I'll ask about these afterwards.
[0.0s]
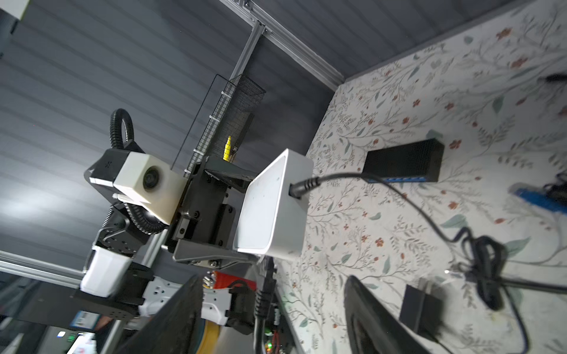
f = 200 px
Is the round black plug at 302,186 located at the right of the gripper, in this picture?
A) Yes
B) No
A

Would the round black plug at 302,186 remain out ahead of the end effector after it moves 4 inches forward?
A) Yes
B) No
B

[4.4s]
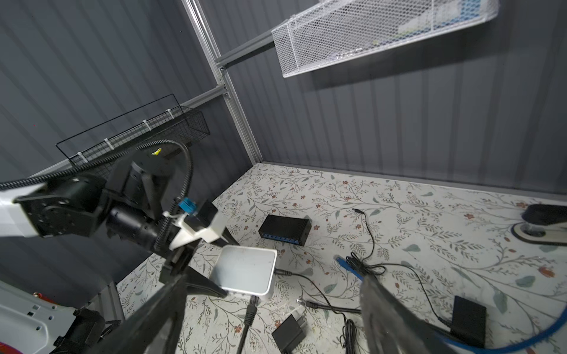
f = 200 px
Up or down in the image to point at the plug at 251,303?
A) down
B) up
A

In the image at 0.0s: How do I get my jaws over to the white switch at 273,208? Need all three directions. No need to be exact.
Right by 0 inches, up by 0 inches, forward by 2 inches.

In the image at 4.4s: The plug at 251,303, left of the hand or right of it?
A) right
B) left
B

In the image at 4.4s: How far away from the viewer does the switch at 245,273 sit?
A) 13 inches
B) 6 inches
A

